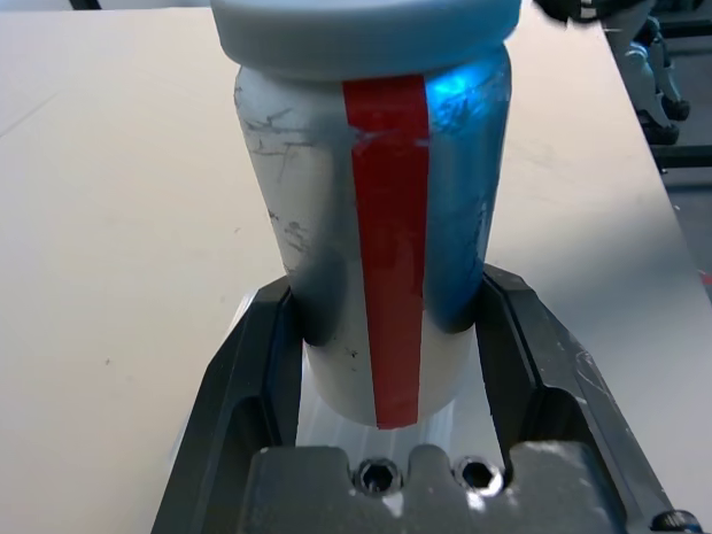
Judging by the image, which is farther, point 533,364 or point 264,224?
point 264,224

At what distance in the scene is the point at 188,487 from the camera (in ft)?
0.219

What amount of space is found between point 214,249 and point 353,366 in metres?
0.194

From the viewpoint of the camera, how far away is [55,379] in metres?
0.221

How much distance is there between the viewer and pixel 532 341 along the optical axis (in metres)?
0.088

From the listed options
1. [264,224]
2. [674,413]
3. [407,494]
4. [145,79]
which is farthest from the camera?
[145,79]

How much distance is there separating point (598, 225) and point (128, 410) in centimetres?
28.4

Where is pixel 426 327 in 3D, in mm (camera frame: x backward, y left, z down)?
(-104, -16, 14)

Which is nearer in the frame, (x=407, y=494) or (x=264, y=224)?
(x=407, y=494)

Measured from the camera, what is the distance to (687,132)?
4.724 ft

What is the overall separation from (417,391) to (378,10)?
0.295 ft

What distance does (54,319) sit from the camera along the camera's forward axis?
246 millimetres

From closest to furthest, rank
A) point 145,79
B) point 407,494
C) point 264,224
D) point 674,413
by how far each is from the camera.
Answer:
point 407,494, point 674,413, point 264,224, point 145,79

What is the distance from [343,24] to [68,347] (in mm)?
240

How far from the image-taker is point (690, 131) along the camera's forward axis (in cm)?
144.4

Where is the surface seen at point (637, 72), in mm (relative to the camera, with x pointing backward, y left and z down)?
(-1299, -811, -558)

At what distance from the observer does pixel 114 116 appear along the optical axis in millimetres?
396

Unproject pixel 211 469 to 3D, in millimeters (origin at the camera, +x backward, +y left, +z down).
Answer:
(-69, 22, 31)

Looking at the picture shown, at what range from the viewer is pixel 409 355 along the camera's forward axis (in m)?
0.109

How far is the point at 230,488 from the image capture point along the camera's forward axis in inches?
2.85

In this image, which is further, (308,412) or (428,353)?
(308,412)

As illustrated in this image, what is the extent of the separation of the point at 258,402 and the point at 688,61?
226.3 cm

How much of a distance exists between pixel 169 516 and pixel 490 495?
0.045 meters
